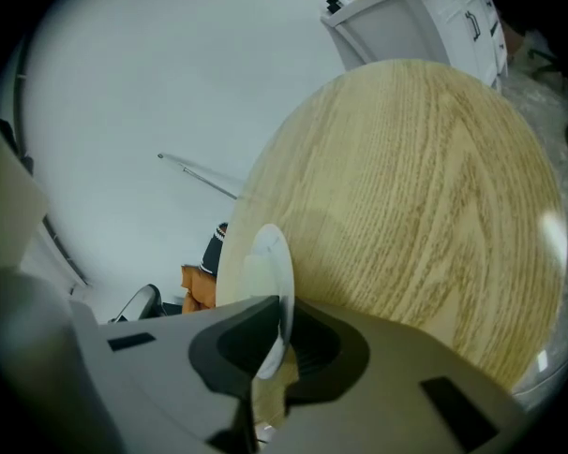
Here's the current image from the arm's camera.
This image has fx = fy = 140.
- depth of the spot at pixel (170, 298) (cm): 184
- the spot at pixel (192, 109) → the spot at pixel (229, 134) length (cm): 22
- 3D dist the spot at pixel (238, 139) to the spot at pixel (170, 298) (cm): 262
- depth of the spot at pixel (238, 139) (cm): 64
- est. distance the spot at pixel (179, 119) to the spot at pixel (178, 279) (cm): 172
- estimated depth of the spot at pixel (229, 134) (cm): 61
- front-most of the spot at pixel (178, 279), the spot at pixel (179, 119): spot at pixel (179, 119)
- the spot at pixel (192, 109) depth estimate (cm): 48
